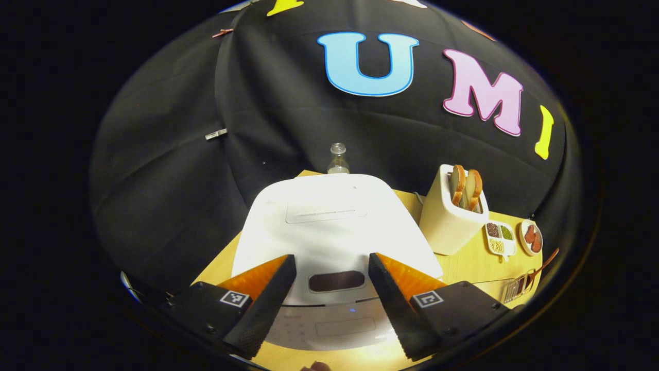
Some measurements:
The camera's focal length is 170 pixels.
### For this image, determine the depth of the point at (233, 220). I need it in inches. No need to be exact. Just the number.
30

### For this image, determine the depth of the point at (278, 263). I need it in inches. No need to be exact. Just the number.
5

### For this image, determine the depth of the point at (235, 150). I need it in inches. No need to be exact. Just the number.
25

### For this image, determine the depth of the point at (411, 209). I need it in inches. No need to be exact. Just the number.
19

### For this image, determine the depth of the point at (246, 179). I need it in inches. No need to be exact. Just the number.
29

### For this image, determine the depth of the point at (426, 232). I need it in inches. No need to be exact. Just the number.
13

